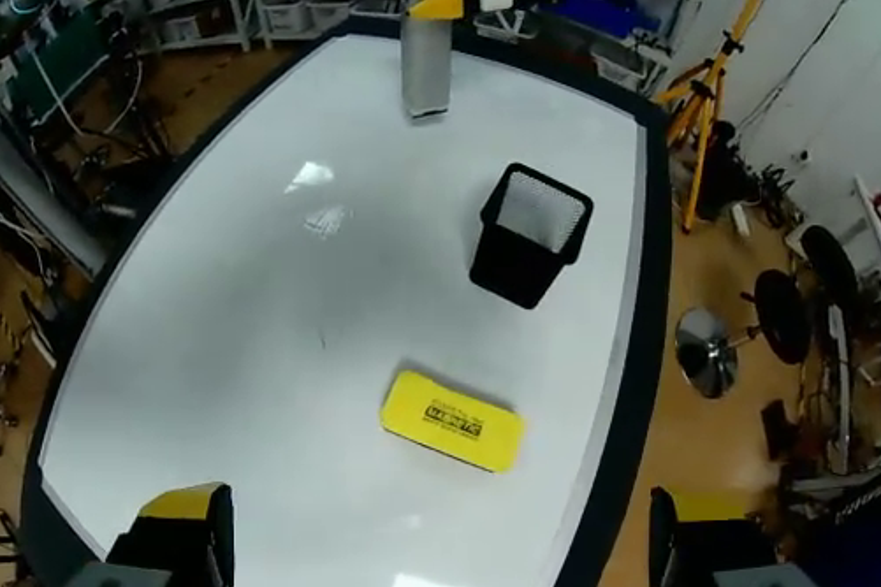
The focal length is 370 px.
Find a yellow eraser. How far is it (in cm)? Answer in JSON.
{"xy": [426, 412], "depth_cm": 28.2}
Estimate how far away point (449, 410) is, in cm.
28.4
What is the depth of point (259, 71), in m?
1.63
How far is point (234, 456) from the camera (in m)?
0.28
